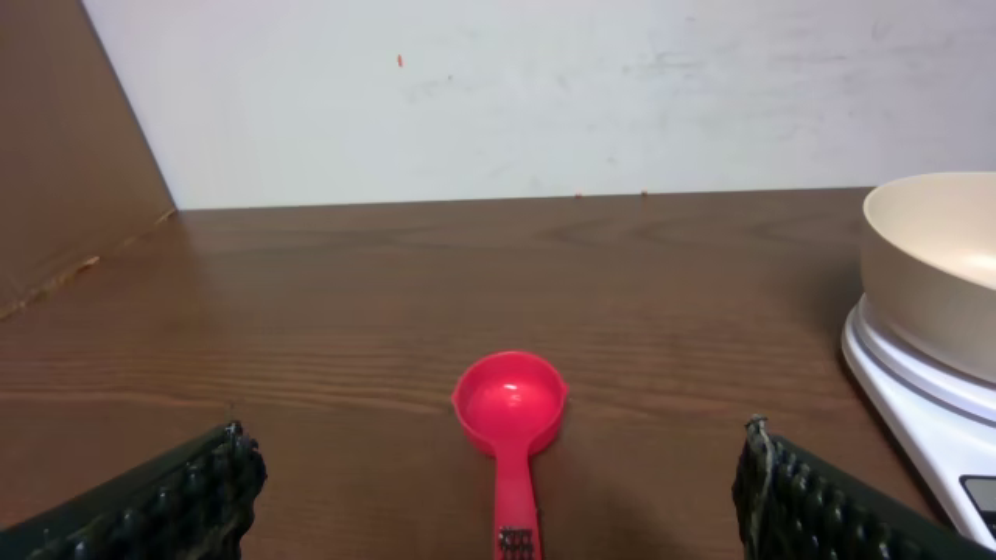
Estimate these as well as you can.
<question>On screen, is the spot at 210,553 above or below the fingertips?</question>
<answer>The spot at 210,553 appears below the fingertips in the picture.</answer>
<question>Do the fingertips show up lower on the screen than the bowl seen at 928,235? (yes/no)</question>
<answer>Yes.</answer>
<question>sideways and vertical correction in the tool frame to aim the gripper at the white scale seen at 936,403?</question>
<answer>The alignment correction needed for the white scale seen at 936,403 in the end effector's frame is 232 mm right and 105 mm down.</answer>
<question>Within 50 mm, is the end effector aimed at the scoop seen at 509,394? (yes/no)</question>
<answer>no</answer>
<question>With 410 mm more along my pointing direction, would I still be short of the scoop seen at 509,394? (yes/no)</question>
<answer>no</answer>
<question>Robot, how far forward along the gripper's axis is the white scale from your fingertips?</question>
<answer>Along the gripper's pointing direction, the white scale lies ahead of the fingertips by 141 mm.</answer>
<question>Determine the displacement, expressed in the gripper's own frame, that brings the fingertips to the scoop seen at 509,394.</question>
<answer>The hand-frame displacement from the fingertips to the scoop seen at 509,394 is 5 mm right, 129 mm down and 179 mm forward.</answer>
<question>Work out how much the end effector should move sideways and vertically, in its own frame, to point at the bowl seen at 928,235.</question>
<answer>The alignment correction needed for the bowl seen at 928,235 in the gripper frame is 284 mm right and 48 mm down.</answer>
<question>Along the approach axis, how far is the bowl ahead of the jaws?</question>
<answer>In the pointing direction, the distance still to close between the jaws and the bowl is 242 mm.</answer>
